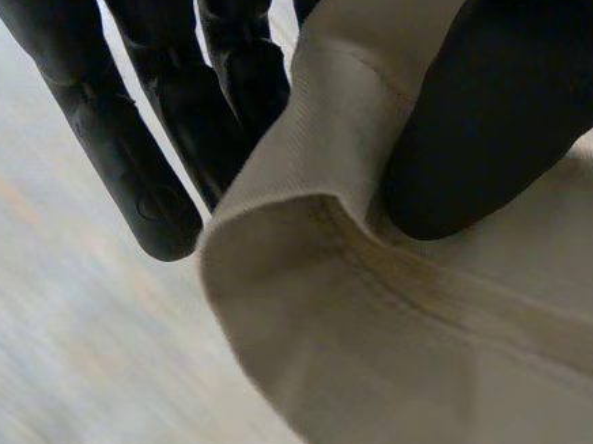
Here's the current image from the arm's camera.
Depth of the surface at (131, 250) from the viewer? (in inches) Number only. 19
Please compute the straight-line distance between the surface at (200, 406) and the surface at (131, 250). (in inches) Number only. 7
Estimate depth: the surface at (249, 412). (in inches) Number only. 21
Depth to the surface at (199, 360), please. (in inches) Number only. 20
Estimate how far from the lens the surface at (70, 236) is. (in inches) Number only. 19
